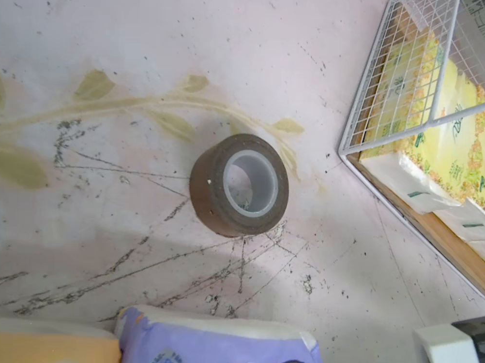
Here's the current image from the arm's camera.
the tape roll width estimate - 60 mm
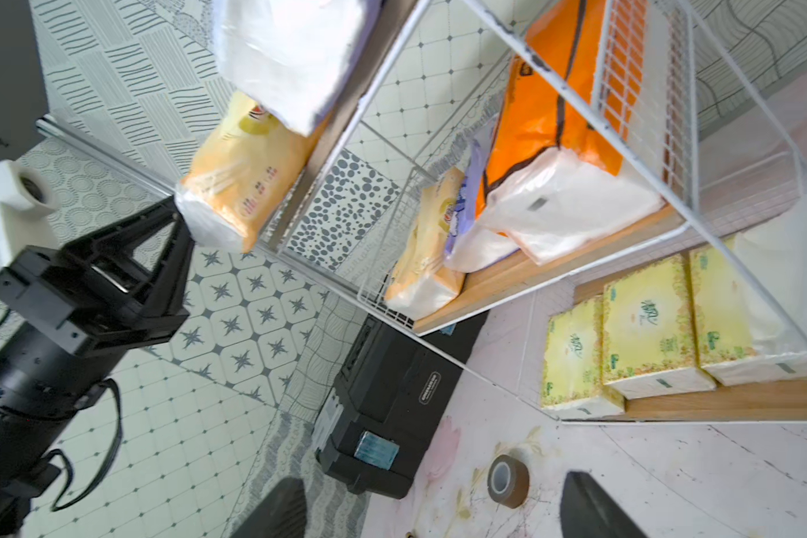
the pale yellow-green pack near (651, 364) width estimate - 89 mm
